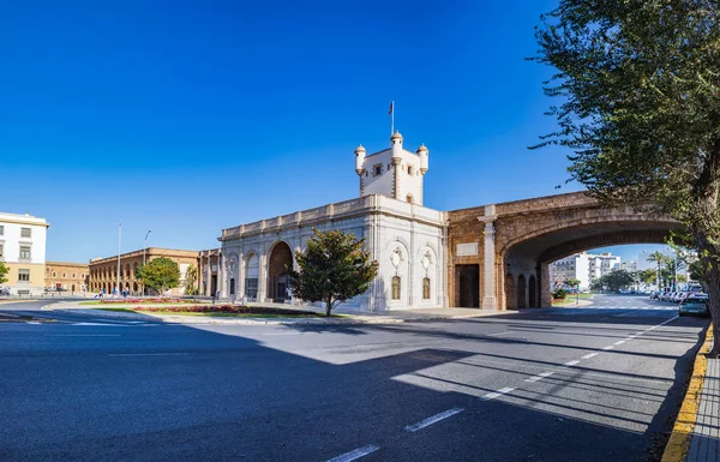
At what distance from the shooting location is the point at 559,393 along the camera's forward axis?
6852 millimetres

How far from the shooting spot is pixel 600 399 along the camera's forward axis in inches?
257

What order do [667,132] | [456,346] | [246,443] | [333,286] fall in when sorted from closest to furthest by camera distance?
[246,443], [667,132], [456,346], [333,286]

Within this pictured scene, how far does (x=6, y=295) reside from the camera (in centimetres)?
5441

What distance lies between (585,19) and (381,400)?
312 inches

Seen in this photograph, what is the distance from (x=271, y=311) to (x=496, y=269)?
17.7m

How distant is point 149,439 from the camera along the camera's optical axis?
14.3 feet

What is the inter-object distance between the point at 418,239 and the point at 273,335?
2199 centimetres

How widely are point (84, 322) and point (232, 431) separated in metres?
16.7

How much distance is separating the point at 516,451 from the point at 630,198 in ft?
25.6

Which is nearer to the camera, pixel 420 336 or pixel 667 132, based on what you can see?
pixel 667 132

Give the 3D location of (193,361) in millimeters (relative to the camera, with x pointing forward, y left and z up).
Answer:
(8766, 3363, -2646)

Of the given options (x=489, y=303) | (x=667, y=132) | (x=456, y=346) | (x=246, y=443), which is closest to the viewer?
(x=246, y=443)

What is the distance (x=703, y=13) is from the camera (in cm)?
736

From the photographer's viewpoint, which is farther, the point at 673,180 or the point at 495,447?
the point at 673,180

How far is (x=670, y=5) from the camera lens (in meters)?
7.64

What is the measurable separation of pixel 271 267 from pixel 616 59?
125 ft

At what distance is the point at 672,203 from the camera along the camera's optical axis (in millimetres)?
8688

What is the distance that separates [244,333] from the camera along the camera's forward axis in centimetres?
1497

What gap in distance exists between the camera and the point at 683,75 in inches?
287

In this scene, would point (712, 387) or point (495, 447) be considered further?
point (712, 387)

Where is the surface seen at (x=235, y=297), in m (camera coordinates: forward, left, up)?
(46.25, 13.26, -7.05)

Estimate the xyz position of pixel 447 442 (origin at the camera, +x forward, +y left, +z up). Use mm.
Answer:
(4547, -913, -2216)
